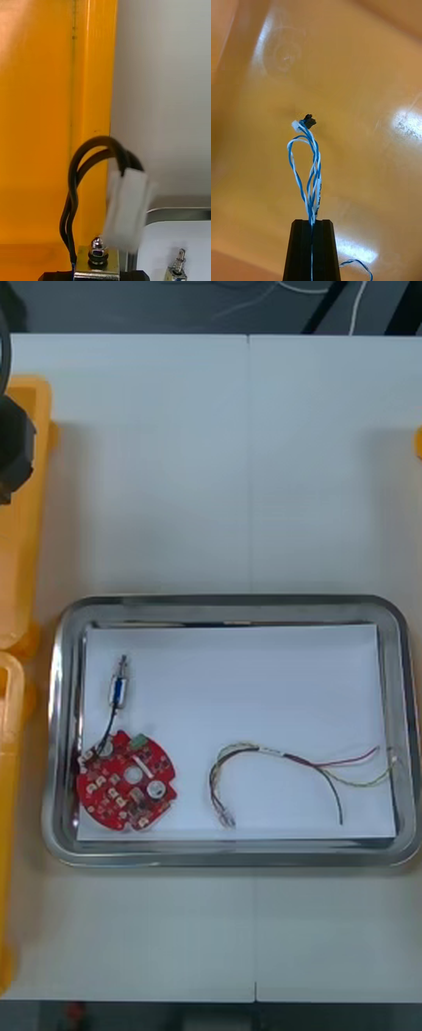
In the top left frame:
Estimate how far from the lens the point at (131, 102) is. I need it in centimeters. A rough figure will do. 24 centimeters
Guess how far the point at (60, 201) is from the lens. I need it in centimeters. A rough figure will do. 25 centimeters
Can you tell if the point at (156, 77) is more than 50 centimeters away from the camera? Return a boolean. False
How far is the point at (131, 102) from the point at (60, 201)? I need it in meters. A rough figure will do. 0.10 meters
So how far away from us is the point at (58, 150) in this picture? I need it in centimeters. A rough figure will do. 24 centimeters
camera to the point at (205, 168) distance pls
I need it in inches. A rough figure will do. 10 inches
